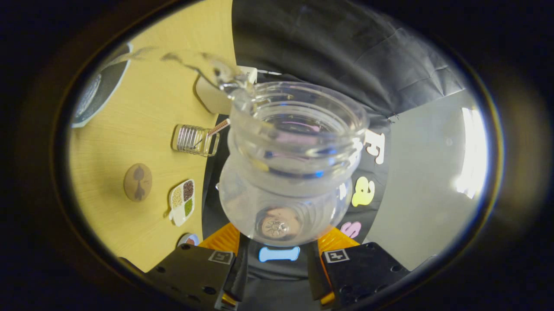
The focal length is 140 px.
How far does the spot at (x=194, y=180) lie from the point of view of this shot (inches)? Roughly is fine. 18 in
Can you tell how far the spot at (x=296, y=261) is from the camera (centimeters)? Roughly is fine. 71 cm
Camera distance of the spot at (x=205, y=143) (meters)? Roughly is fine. 0.30 m
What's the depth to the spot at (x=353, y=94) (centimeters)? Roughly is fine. 94 cm
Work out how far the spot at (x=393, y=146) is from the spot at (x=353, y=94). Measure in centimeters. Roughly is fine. 71 cm
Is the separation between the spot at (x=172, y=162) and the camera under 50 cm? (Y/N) Y
